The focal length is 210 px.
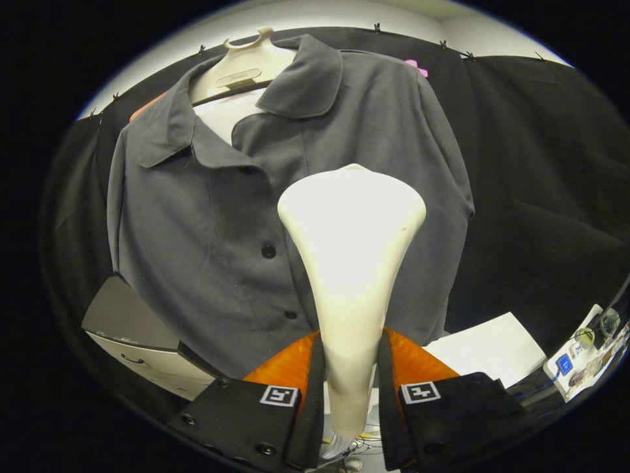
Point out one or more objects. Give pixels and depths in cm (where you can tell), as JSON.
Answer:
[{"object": "cream garment steamer", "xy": [350, 243], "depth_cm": 11.6}, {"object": "grey-and-white box", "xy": [128, 335]}, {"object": "cream hanger", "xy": [245, 66]}, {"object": "dark grey buttoned shirt", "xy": [207, 217], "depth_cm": 20.5}]

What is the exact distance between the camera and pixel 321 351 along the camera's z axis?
106 millimetres

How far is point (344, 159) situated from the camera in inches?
7.61

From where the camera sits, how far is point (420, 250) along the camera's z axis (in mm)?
225

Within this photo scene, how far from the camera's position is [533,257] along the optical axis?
1.844ft

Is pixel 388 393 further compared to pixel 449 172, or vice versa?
pixel 449 172

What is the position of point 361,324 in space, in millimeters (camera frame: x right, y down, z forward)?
(25, 58, 111)

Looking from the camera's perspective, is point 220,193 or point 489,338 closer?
point 220,193

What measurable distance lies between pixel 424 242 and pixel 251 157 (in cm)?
20.9

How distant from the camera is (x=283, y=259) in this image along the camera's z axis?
0.740ft

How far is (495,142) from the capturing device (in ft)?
2.107

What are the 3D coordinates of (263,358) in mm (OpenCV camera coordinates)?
(-94, 225, 293)

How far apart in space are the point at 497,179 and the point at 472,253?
46.6 centimetres

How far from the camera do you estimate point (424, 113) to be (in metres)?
0.168

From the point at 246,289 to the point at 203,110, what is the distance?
0.236m

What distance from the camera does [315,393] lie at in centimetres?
6.7

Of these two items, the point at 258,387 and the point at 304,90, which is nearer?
the point at 258,387

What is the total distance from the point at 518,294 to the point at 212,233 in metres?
1.196
